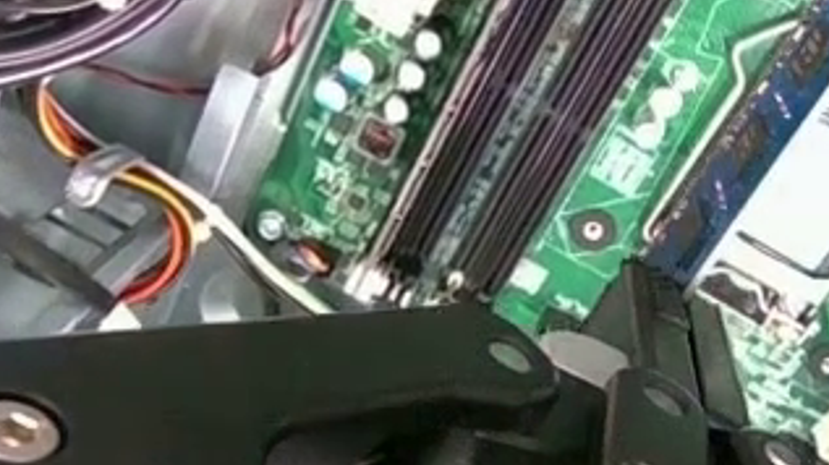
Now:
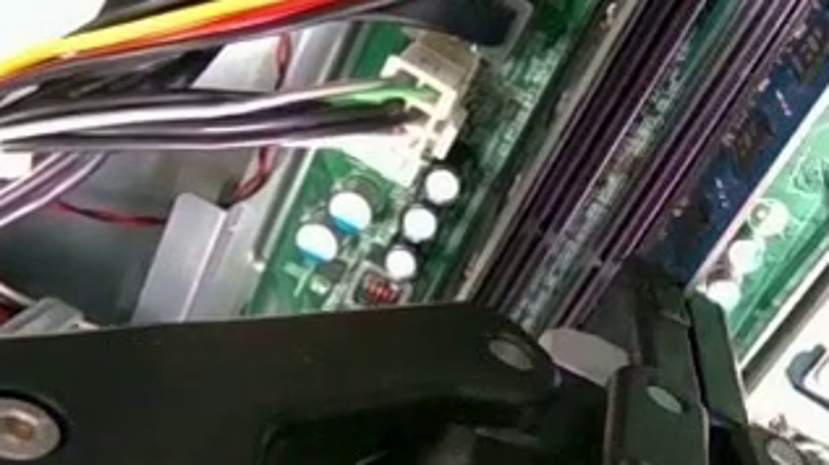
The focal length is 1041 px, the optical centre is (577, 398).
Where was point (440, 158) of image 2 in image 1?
[426, 19]
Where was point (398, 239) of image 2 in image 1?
[394, 92]
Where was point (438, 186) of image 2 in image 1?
[424, 45]
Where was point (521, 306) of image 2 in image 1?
[491, 152]
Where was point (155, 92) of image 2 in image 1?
out of view
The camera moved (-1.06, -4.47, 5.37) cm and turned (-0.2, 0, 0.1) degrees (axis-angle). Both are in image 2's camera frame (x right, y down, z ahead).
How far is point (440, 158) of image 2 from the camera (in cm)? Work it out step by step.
In image 1: (426, 19)
Lens distortion: small
Without the rotation = (426, 19) rotated by (0.2, 0, -0.1) degrees = (425, 15)
Parallax in y = 15 − 158 = -143 px
Pixels from centre = 15 − 398 = -383 px
Depth = (focal length × move down − pixels from centre × move ahead) / parallax = (1041 × (-4.47) − (-383) × 5.37) / (-143) = (-4653.27 − (-2056.71)) / (-143) = -2596.56 / (-143) = 18.2 cm
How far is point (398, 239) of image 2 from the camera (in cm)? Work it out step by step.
In image 1: (394, 92)
Lens distortion: small
Without the rotation = (394, 92) rotated by (0.2, 0, -0.1) degrees = (393, 88)
Parallax in y = 88 − 239 = -151 px
Pixels from centre = 88 − 398 = -310 px
Depth = (focal length × move down − pixels from centre × move ahead) / parallax = (1041 × (-4.47) − (-310) × 5.37) / (-151) = (-4653.27 − (-1664.7)) / (-151) = -2988.57 / (-151) = 19.8 cm
